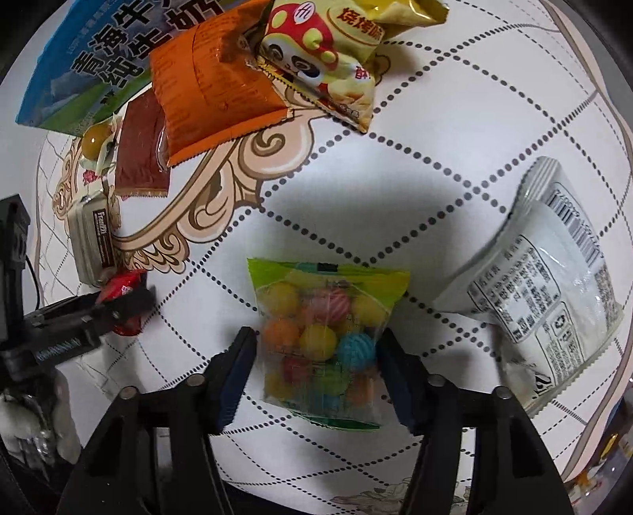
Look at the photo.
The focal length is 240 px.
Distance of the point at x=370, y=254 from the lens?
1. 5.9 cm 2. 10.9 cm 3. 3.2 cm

2. 10.9 cm

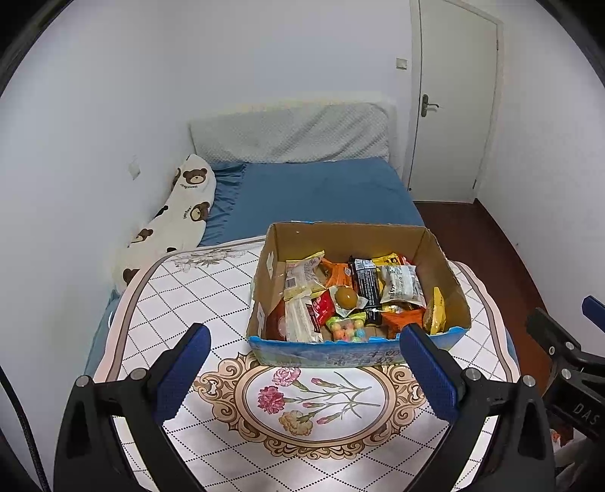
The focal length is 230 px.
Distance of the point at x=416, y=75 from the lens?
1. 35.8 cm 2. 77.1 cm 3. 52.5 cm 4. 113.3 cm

4. 113.3 cm

